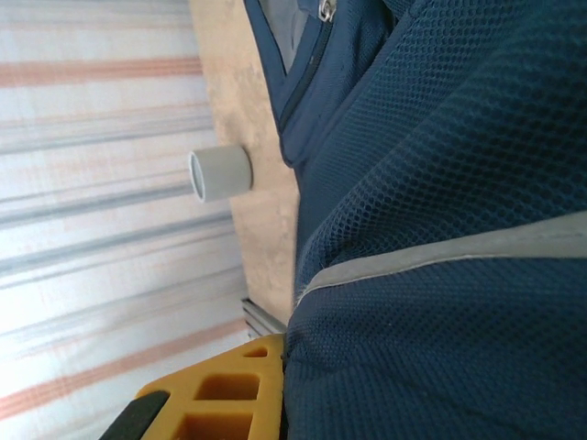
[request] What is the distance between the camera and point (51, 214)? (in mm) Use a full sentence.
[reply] The estimated depth of point (51, 214) from the camera is 603 mm.
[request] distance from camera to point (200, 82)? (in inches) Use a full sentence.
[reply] From the viewpoint of this photo, point (200, 82) is 27.1 in away.
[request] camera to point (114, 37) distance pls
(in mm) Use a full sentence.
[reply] From where the picture was taken, point (114, 37) is about 620 mm away.
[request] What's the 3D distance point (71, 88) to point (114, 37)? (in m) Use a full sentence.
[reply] Point (71, 88) and point (114, 37) sit about 0.117 m from each other.
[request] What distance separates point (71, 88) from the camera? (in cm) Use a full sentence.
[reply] Point (71, 88) appears at a camera distance of 59.9 cm.
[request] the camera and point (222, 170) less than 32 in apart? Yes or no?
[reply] yes
